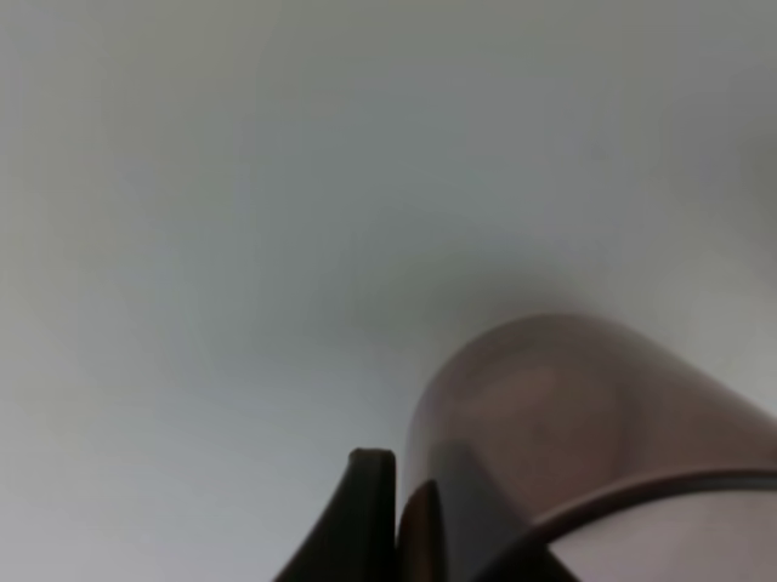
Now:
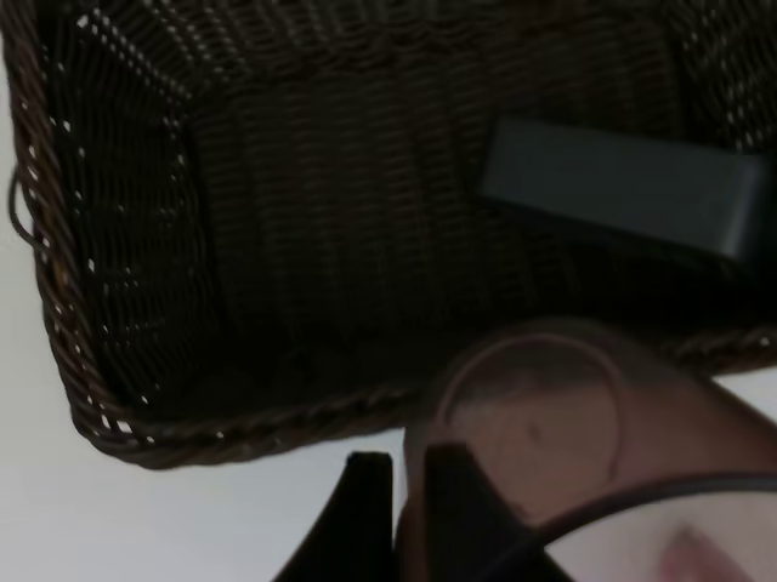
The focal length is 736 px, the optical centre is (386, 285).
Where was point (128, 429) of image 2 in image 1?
out of view
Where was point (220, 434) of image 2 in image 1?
out of view
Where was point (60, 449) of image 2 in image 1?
out of view
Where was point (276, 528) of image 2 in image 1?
[61, 254]
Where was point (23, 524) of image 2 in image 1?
out of view
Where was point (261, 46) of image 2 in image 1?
out of view
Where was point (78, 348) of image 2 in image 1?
out of view
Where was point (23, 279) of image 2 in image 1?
out of view
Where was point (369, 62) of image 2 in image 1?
out of view
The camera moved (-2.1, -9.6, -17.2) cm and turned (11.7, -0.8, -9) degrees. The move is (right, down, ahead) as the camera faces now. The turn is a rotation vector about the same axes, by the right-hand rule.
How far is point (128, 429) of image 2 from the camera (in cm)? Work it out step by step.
Match in image 1: out of view, so can't triangulate
Depth ≈ 23.7 cm
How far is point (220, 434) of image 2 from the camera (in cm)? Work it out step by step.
Match in image 1: out of view, so can't triangulate
Depth ≈ 23.4 cm
